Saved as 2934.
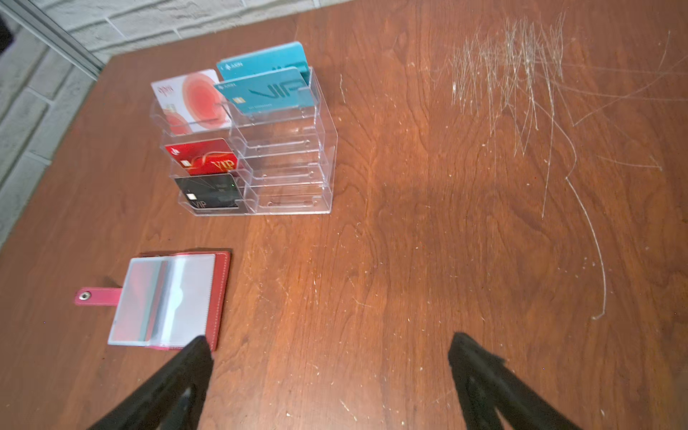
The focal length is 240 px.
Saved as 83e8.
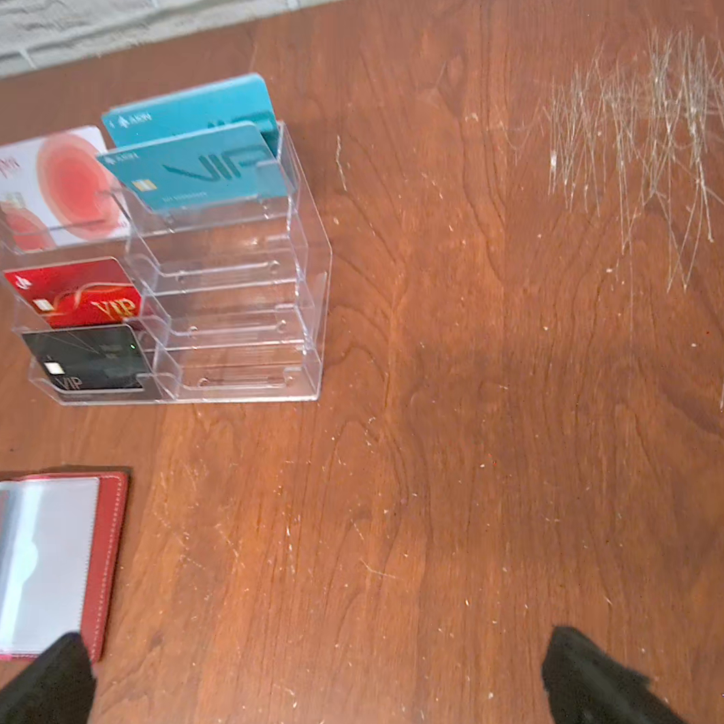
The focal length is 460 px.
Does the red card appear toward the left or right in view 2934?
left
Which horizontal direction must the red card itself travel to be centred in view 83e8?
right
